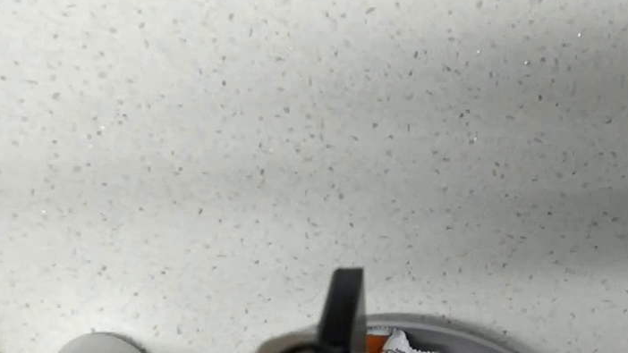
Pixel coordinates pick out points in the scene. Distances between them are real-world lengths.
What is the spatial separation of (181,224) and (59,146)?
0.069 m

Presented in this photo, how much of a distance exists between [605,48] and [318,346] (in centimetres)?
24.2

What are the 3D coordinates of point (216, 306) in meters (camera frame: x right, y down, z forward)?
(-0.052, 0.072, 0.371)

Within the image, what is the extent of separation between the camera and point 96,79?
0.334 meters

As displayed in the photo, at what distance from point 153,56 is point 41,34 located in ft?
0.166

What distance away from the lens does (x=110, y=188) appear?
1.160 feet

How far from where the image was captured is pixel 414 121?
1.046 ft

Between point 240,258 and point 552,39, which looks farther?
point 240,258

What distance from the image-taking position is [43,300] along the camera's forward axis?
0.383 meters

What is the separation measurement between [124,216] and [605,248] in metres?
0.253

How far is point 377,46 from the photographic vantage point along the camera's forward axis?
30.9 centimetres

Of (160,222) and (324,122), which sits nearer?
(324,122)

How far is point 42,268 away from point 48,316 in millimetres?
30

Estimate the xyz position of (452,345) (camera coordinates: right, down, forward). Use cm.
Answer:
(7.6, 9.4, 35.0)

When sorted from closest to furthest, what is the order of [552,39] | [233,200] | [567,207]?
[552,39], [567,207], [233,200]

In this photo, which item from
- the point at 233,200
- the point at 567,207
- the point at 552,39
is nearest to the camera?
the point at 552,39

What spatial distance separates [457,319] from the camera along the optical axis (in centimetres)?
35.4

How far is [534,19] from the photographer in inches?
11.59

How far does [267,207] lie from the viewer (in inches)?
13.61

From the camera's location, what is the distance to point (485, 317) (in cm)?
35.2

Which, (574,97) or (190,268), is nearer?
(574,97)

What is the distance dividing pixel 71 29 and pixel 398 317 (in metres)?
0.215

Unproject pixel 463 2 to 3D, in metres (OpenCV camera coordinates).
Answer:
(0.069, -0.080, 0.296)
